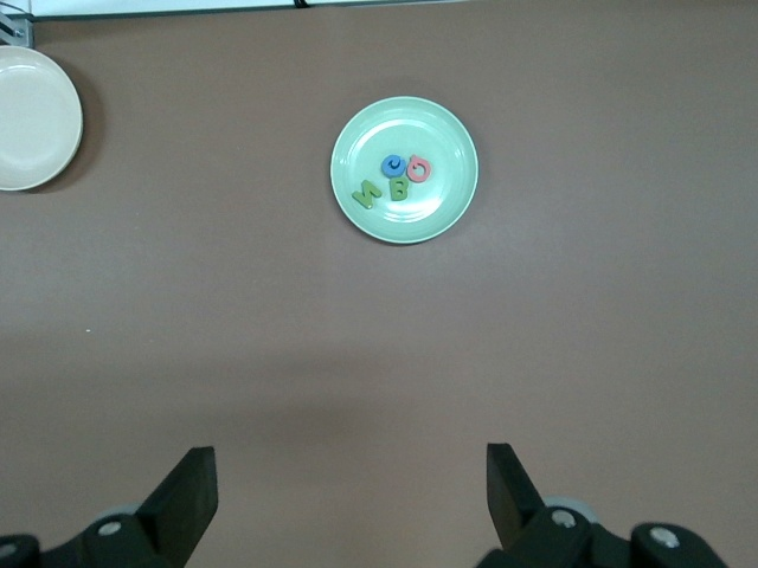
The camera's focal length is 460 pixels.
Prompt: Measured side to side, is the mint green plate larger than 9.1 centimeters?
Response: yes

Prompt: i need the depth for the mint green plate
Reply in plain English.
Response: That's 63.0 centimeters.

